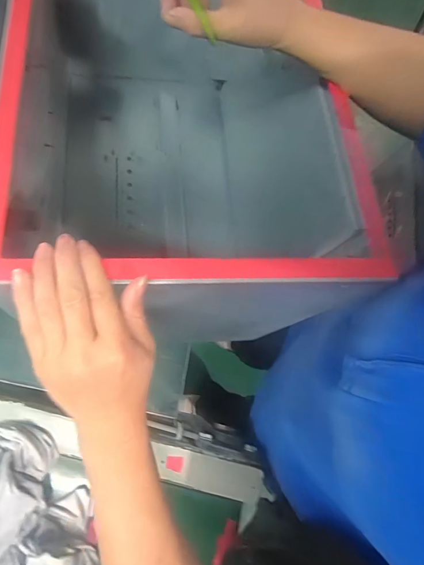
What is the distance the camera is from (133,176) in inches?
23.52

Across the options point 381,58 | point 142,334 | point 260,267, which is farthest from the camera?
point 381,58

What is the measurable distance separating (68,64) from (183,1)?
16.35 inches

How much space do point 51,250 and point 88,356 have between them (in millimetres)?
73

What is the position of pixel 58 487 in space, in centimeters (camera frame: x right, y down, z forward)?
(-20.3, 26.7, 43.9)

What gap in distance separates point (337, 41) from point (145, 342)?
29.0 cm

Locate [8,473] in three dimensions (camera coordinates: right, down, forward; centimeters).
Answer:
(-24.0, 22.3, 38.4)

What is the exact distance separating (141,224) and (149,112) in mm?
247

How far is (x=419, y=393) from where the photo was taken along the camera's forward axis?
0.229 meters

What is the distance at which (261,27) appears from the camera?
27.8cm

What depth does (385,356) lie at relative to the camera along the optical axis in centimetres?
25.8

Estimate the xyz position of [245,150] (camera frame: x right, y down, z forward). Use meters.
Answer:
(0.050, -0.219, 0.575)

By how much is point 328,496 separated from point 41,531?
0.337 meters

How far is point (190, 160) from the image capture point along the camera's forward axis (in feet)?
2.088

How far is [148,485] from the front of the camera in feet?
0.736

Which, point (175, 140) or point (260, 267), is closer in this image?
point (260, 267)

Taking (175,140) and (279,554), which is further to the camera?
(175,140)

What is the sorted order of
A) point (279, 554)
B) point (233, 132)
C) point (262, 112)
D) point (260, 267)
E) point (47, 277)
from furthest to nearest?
1. point (233, 132)
2. point (262, 112)
3. point (279, 554)
4. point (260, 267)
5. point (47, 277)

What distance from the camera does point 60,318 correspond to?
0.197m

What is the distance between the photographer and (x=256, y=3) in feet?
0.879

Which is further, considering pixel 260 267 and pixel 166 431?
pixel 166 431

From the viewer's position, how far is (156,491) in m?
0.226

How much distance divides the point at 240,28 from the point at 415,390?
0.956 feet
